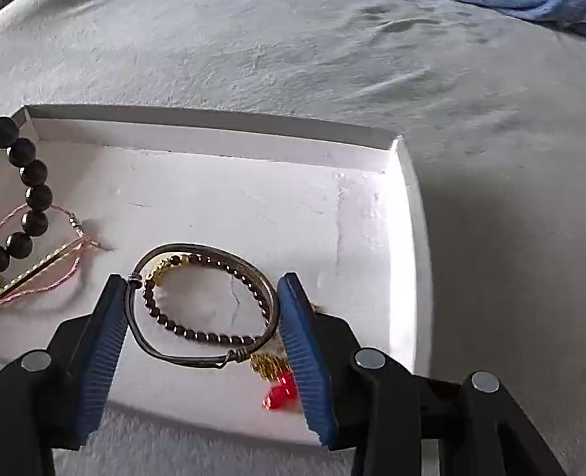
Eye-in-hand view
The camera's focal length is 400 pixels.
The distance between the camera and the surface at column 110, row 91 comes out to 33.6 cm.
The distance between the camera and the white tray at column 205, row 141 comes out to 26.6 cm.
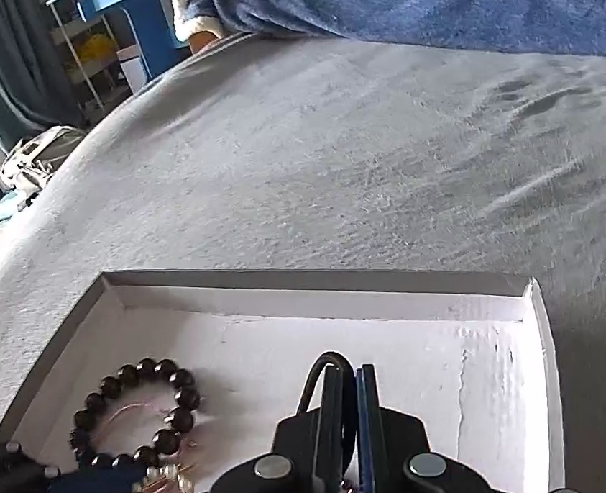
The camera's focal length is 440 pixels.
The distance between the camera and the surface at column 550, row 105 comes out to 41.8 cm.
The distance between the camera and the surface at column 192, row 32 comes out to 87.0 cm.
